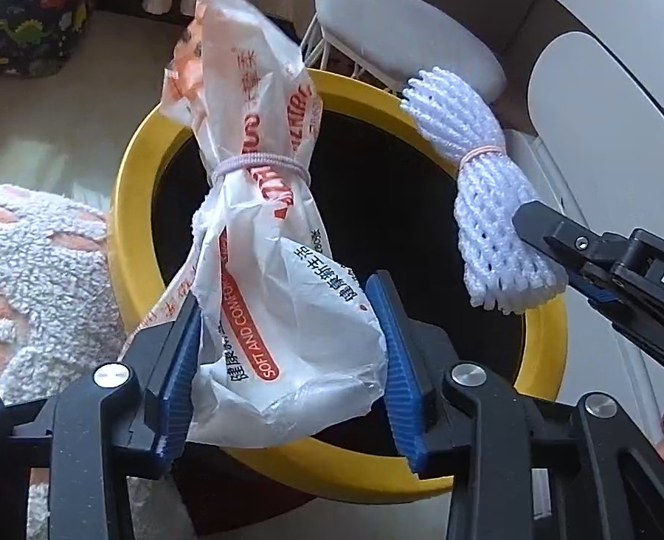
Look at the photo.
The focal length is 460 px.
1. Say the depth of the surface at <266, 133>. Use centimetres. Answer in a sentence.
The depth of the surface at <266, 133> is 13.7 centimeters.
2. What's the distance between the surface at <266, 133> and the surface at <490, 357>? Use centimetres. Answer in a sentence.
A straight line from the surface at <266, 133> to the surface at <490, 357> would be 21.6 centimeters long.
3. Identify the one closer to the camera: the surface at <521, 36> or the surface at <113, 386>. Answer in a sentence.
Between the surface at <521, 36> and the surface at <113, 386>, the lens is nearest to the surface at <113, 386>.
